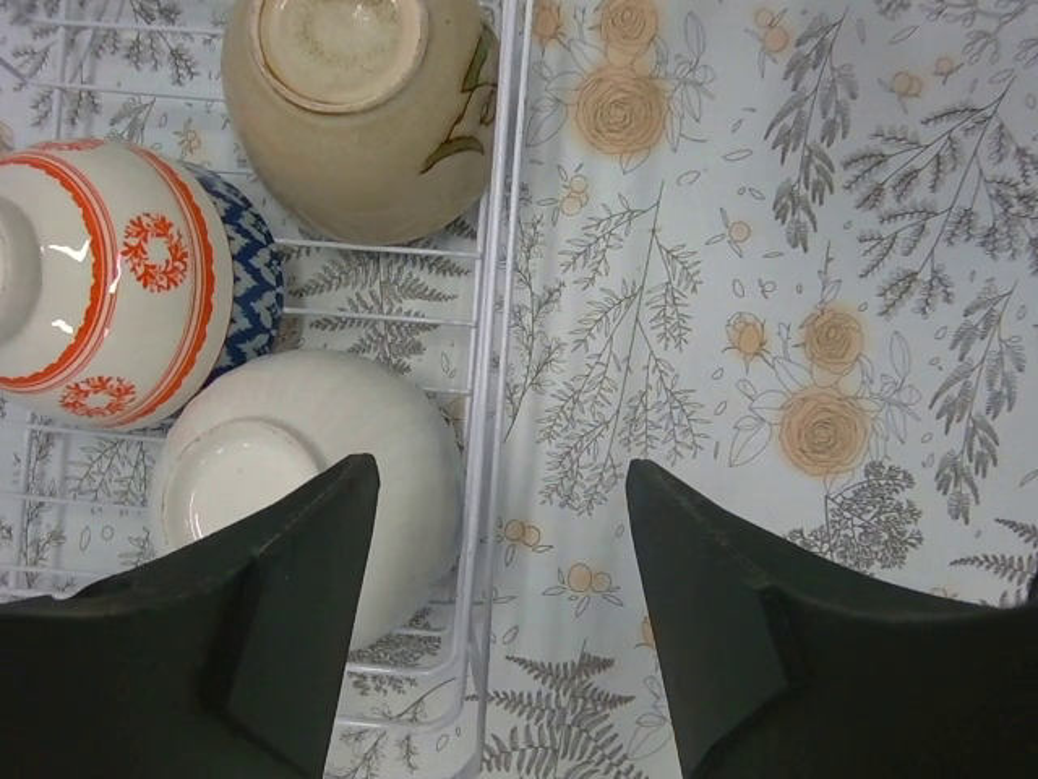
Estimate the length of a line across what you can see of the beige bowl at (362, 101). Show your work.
Real size ≈ 9.5 cm
Opposite edges: (232, 122), (492, 122)
Size in pixels = 492 - 232 = 260 px
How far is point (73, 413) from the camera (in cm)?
22.8
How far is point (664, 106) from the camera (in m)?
0.289
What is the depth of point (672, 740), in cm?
28.9
